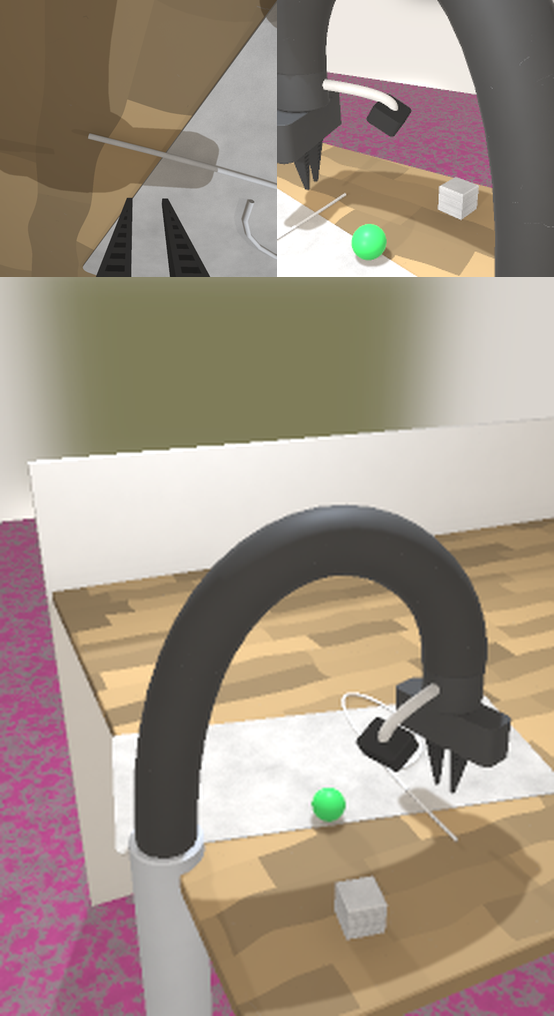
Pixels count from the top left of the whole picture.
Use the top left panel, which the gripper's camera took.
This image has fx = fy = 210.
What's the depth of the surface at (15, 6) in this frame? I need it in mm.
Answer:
130 mm
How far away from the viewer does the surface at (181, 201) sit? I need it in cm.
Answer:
20.3 cm
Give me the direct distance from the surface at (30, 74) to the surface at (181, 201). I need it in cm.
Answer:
16.7 cm
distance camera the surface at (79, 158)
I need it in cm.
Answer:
18.6 cm
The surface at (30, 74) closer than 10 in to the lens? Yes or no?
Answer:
yes
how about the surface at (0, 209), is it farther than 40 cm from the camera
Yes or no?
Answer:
no
